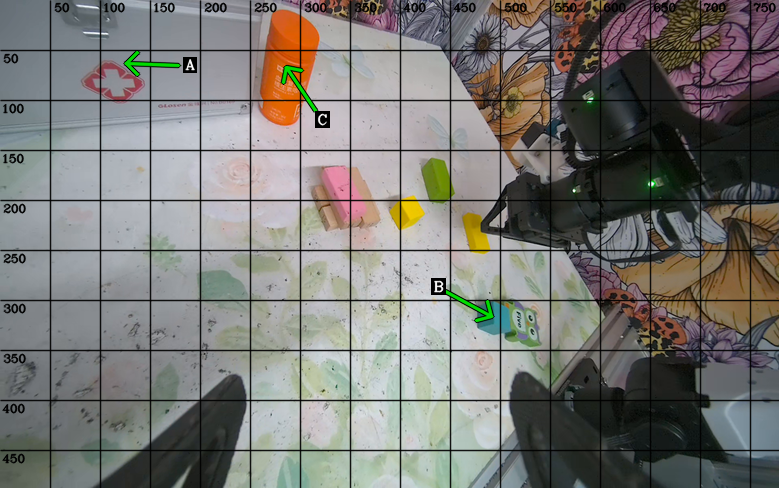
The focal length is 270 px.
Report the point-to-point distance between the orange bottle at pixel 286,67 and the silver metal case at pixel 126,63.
About 13.6 cm, straight-line.
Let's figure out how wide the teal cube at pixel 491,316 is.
It's about 4.3 cm across.
